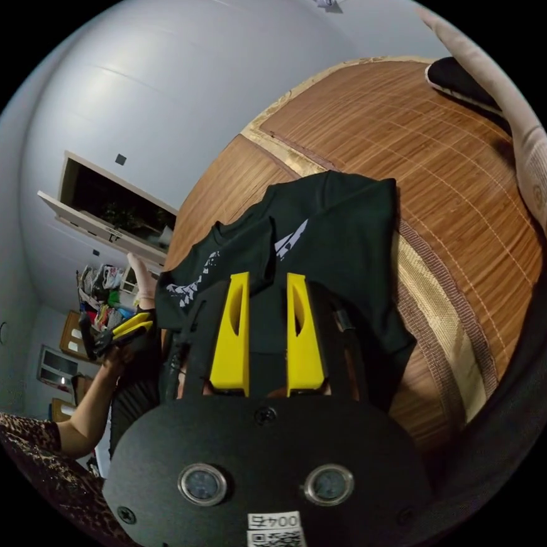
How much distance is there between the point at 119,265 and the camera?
2.333 m

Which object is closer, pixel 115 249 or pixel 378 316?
pixel 378 316

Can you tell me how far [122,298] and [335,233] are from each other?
3265mm

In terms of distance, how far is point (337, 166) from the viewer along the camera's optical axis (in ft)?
0.841

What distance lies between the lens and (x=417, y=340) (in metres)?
0.113

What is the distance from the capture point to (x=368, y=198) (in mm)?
178

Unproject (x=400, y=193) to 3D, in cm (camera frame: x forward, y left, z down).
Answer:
(16.8, -15.4, -9.8)

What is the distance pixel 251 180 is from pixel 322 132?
0.242 m

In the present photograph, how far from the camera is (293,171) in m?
0.345

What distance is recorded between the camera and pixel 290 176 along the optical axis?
0.343 meters

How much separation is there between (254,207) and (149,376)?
59.9 centimetres

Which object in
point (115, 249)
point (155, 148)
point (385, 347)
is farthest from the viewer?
point (115, 249)

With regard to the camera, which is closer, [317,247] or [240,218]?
[317,247]

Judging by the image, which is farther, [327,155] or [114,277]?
[114,277]

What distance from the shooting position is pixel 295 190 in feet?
0.965

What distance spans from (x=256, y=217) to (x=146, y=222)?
3.719 meters

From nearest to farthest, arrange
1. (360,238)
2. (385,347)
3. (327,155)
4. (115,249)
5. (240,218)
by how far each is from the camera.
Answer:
(385,347)
(360,238)
(327,155)
(240,218)
(115,249)

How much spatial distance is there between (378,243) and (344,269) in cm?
4.5

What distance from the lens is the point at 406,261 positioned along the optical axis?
0.472ft

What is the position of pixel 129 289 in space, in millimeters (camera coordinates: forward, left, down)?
(2264, 2324, 230)

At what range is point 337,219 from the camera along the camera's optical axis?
0.205m

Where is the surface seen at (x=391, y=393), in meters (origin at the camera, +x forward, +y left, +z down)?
(0.109, -0.104, 0.103)

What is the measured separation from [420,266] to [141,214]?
154.05 inches
